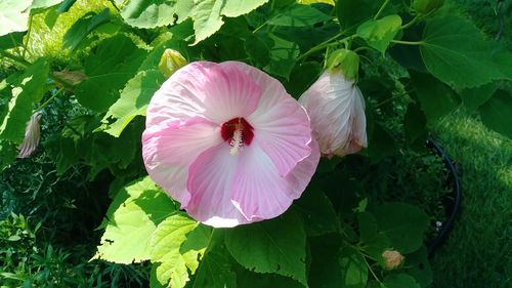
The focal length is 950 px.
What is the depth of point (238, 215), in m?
1.05
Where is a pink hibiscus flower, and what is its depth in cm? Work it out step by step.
Location: (228, 144)
Edge pixels: (153, 98), (302, 189)
Span in the image = √((302 - 153)² + (189 - 98)²) = 175 px
Real span ≈ 19.1 cm
Distance = focal length × real span / span in the image = 950 × 19.1 / 175 = 103.7 cm
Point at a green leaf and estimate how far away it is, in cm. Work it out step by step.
Location: (133, 221)
Edge pixels: (112, 260), (155, 184)
Span in the image = √((155 - 112)² + (260 - 184)²) = 87 px
Real span ≈ 11.5 cm
Distance = focal length × real span / span in the image = 950 × 11.5 / 87 = 125.6 cm
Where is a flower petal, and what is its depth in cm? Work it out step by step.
Location: (204, 94)
Edge pixels: (151, 101), (259, 87)
Span in the image = √((259 - 151)² + (101 - 87)²) = 109 px
Real span ≈ 11.7 cm
Distance = focal length × real span / span in the image = 950 × 11.7 / 109 = 102.0 cm
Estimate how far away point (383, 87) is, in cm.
158.0
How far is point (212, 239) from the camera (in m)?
1.18
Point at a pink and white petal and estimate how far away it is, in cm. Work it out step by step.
Location: (279, 122)
Edge pixels: (253, 67), (296, 164)
Span in the image = √((296 - 253)² + (164 - 67)²) = 106 px
Real span ≈ 11.5 cm
Distance = focal length × real span / span in the image = 950 × 11.5 / 106 = 103.1 cm
